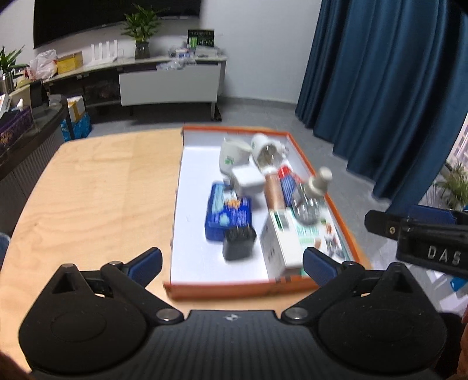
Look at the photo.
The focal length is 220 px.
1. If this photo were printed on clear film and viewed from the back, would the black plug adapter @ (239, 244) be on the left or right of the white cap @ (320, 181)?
right
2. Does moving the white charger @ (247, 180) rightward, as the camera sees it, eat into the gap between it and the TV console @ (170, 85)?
no
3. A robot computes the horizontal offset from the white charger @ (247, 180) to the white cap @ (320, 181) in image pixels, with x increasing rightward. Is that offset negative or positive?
positive
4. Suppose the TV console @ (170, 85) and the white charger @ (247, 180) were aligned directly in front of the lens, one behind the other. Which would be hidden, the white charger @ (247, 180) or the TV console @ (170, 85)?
the TV console
